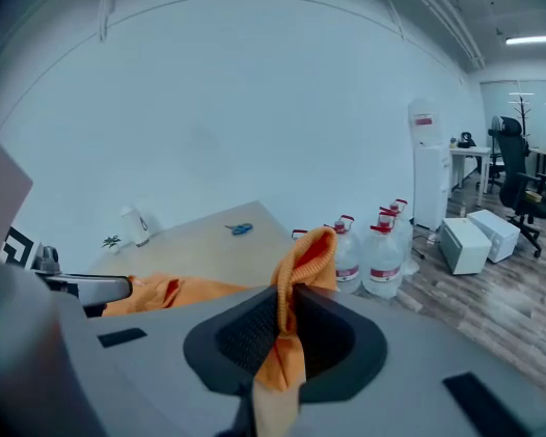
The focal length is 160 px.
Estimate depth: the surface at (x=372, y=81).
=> Depth: 32.0 inches.
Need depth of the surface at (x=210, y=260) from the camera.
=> 16.1 inches from the camera.
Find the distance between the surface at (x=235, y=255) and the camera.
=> Somewhere near 15.8 inches.
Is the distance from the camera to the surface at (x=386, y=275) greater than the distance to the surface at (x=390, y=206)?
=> nope
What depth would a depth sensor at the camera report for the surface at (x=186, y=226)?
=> The surface at (x=186, y=226) sits about 29.2 inches away.
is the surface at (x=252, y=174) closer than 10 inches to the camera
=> nope
